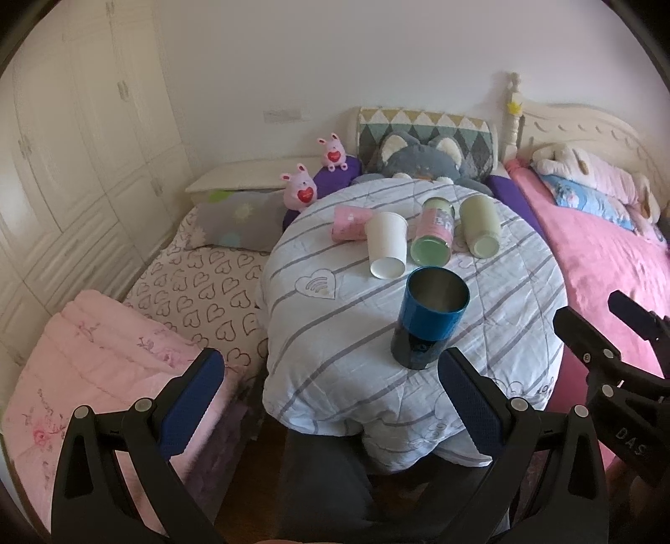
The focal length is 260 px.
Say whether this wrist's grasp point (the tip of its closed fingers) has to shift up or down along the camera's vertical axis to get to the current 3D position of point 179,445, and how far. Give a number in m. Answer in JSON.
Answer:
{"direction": "down", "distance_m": 0.024}

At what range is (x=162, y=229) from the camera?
5.504ft

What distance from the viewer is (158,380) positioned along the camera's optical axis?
0.485 metres

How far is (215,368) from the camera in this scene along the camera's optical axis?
0.325 feet

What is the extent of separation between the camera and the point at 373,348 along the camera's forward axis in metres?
0.313

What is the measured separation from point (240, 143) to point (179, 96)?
0.669 m

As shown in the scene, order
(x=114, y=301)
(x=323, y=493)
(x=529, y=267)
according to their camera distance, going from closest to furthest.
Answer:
(x=323, y=493) < (x=529, y=267) < (x=114, y=301)

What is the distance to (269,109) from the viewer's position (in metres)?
1.325

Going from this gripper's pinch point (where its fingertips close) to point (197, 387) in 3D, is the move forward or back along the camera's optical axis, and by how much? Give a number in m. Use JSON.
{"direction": "back", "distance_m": 0.047}

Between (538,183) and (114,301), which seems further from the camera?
(538,183)

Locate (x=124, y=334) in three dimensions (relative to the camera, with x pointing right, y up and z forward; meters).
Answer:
(-0.680, -0.197, 0.643)

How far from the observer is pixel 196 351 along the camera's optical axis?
25.62 inches

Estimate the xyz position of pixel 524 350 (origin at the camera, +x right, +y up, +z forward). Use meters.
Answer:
(0.264, -0.101, 0.266)

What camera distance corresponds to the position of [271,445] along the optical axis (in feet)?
2.745

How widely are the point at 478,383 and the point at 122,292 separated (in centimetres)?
199.9

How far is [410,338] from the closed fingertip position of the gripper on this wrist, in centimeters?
15.2

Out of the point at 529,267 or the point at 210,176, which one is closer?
the point at 529,267

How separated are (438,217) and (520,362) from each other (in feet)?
0.849

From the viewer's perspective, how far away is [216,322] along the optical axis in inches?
35.83

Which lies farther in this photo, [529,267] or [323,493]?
[529,267]

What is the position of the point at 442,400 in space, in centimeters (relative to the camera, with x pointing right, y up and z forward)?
(13.4, -14.7, 25.9)

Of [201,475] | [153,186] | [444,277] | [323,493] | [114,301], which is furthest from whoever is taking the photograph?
[153,186]

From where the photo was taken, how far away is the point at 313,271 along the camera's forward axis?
421mm

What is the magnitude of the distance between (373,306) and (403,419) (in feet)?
0.529

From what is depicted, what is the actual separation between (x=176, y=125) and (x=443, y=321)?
220.2 centimetres

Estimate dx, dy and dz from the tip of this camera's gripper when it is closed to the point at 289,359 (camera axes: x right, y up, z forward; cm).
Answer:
(-5.6, -8.3, 21.8)

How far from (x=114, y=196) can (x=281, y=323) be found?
1.688 meters
